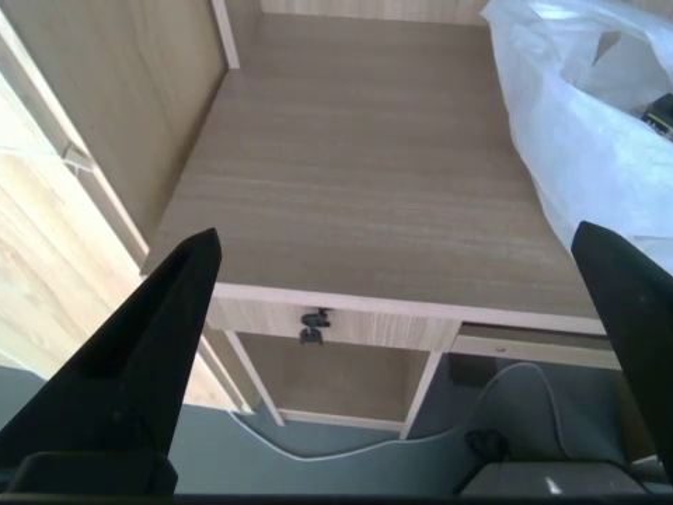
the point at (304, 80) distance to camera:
61.6 centimetres
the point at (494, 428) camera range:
103.1 centimetres
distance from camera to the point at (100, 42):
39.8 centimetres
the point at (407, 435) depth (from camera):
102.7 centimetres
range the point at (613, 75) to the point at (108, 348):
57.5 centimetres
